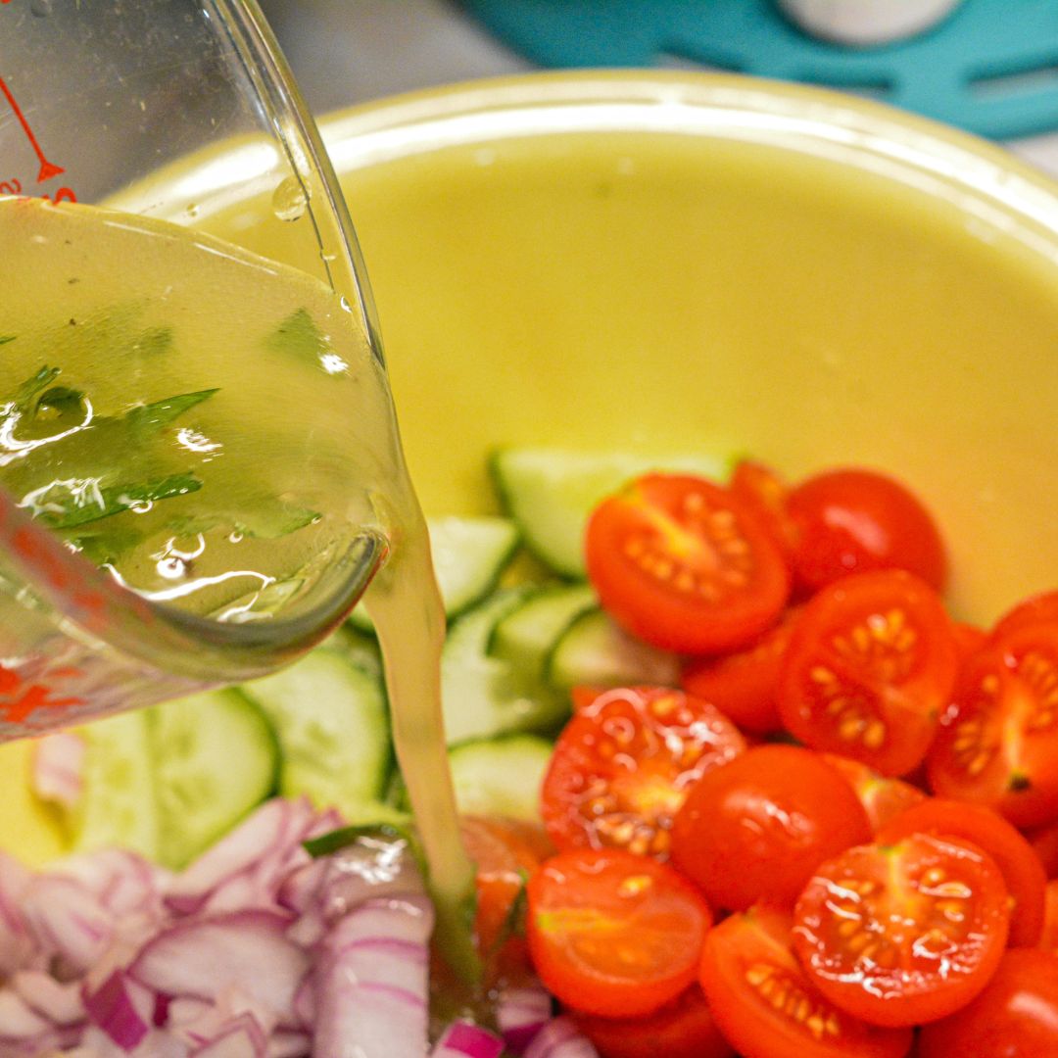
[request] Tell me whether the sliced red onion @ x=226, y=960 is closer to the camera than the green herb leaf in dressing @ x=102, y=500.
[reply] No.
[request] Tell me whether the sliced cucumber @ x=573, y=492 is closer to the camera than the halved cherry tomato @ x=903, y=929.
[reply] No.
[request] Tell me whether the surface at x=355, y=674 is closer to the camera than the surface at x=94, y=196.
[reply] No.
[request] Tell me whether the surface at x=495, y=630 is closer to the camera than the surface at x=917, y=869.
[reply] No.
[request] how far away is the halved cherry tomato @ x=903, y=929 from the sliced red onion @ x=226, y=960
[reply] Approx. 93 mm.
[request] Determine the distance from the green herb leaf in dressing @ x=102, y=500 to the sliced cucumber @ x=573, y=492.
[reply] Approx. 120 mm.
